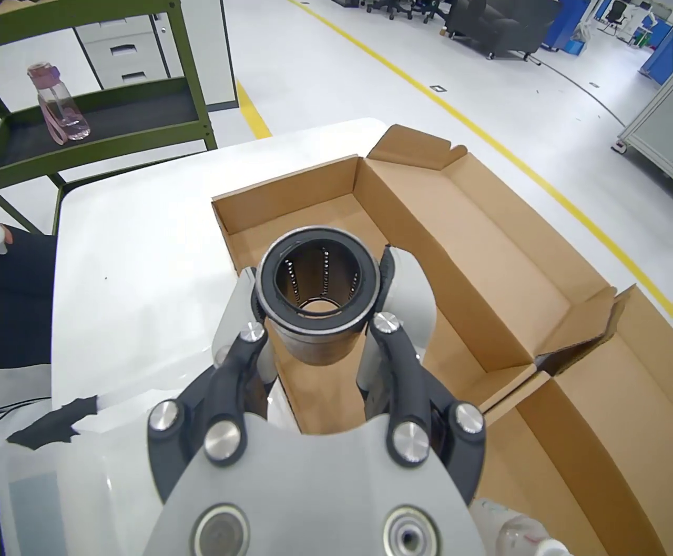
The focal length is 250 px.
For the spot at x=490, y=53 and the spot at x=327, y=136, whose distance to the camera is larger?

spot at x=490, y=53

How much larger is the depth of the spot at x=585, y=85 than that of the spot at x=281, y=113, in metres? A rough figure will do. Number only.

0.7

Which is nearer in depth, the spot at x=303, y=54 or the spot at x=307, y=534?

spot at x=307, y=534

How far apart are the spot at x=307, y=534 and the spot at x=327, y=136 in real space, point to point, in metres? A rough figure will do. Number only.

0.5

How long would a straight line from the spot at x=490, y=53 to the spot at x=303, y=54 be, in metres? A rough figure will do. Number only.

2.0

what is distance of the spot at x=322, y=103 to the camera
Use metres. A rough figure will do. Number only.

1.7

